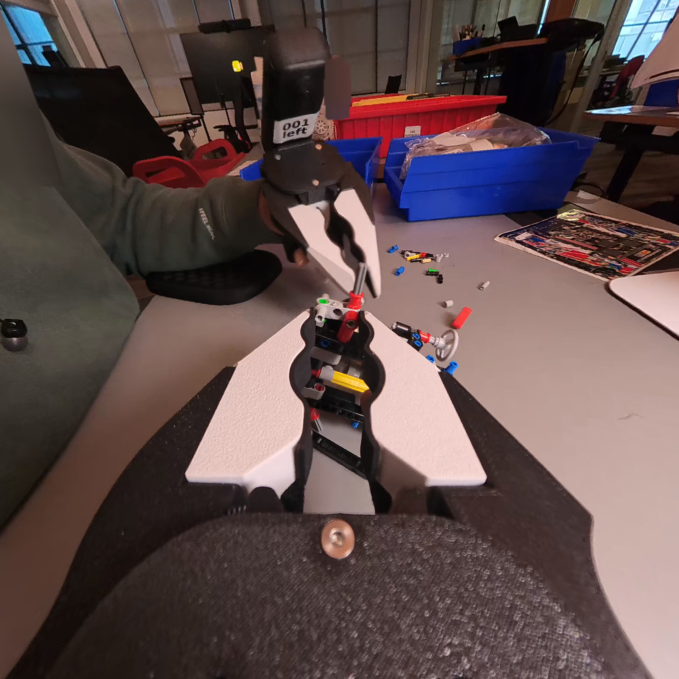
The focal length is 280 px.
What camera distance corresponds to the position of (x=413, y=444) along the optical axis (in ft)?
0.231

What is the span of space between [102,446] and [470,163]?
1.862 feet

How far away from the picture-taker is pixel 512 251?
0.400 metres

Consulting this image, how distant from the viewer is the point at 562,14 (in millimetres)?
2975

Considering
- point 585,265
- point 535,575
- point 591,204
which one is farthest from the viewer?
point 591,204

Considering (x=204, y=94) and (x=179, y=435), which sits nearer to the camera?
(x=179, y=435)

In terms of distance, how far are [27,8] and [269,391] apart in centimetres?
700.8

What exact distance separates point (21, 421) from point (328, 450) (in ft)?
0.678

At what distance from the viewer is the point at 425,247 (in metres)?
0.433

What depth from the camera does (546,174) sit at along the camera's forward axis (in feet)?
1.493

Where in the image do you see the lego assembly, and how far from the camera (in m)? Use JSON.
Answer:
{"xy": [340, 352], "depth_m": 0.164}

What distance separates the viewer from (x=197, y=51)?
4024mm

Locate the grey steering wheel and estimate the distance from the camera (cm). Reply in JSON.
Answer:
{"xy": [447, 344], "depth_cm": 19.8}

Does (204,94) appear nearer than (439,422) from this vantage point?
No

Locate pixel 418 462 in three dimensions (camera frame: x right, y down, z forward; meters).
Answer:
(0.018, 0.029, 0.066)

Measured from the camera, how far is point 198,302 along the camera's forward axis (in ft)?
1.192

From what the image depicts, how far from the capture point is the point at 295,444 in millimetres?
70

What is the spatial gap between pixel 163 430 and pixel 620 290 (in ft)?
1.392

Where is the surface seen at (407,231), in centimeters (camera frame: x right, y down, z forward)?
(11.5, -18.1, 48.0)
